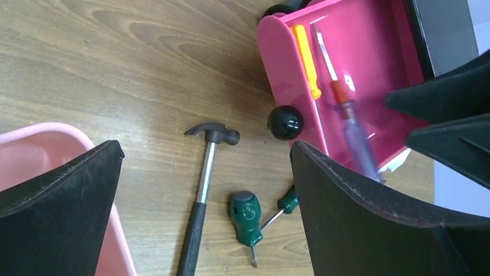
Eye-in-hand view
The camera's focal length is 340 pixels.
Q1. do i go right to grab the stubby green screwdriver at (243, 215)? True or false?
A1. true

Q2. Before grasping the hammer at (200, 205), should you move the gripper right? True or false?
A2. false

Q3. How much does the wrist need to advance for the fingertips to be even with the hammer at (200, 205)?
A3. 61 millimetres

Q4. Please estimate how far the stubby green screwdriver at (243, 215) lies ahead of the gripper tips along its pointing axis.
A4. 60 millimetres

